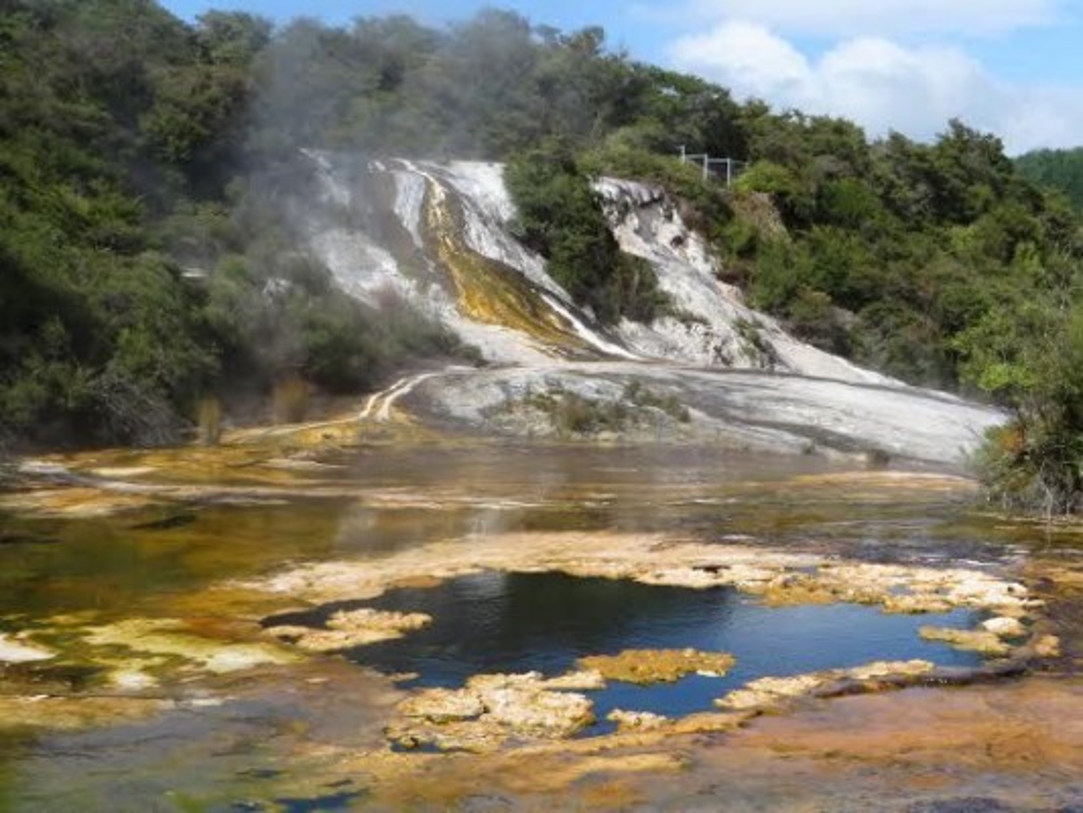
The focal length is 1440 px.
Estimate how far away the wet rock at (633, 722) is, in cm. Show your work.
Edge pixels: (606, 717), (668, 722)
Physical span ≈ 38.4 cm
Apparent span = sqrt((668 - 606)^2 + (722 - 717)^2) = 62 px
Depth = focal length * physical span / apparent span = 1440 * 38.4 / 62 = 891.9 cm
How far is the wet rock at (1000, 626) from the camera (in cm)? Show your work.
Edge pixels: (980, 625), (1024, 628)
Physical span ≈ 35.3 cm
Apparent span = sqrt((1024 - 980)^2 + (628 - 625)^2) = 44 px
Depth = focal length * physical span / apparent span = 1440 * 35.3 / 44 = 1155.3 cm
